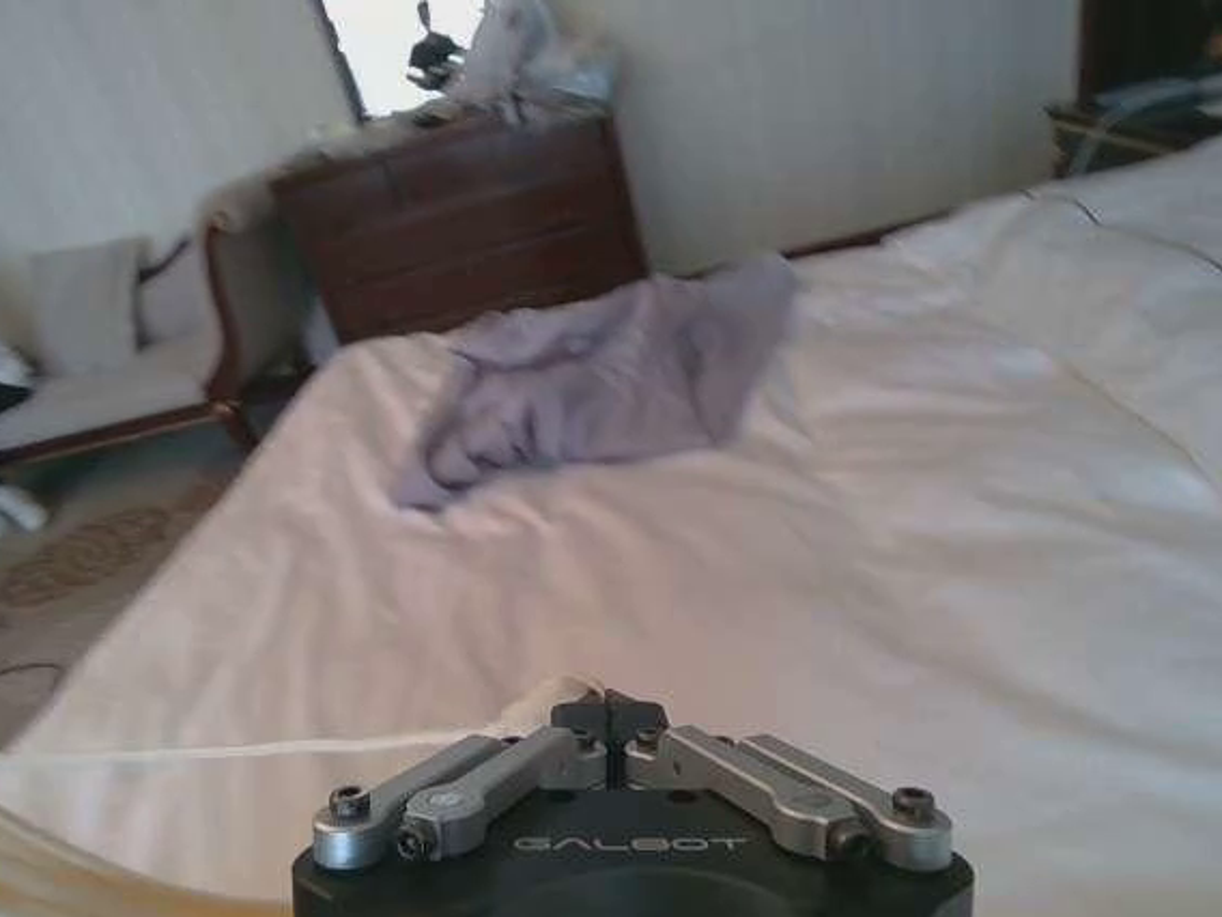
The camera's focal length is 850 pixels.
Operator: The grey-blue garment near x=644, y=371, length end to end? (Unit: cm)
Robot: 48.4 cm
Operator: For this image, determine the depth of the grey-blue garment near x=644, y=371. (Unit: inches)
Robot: 39.1 in
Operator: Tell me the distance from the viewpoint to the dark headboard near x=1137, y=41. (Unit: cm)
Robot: 263.6 cm
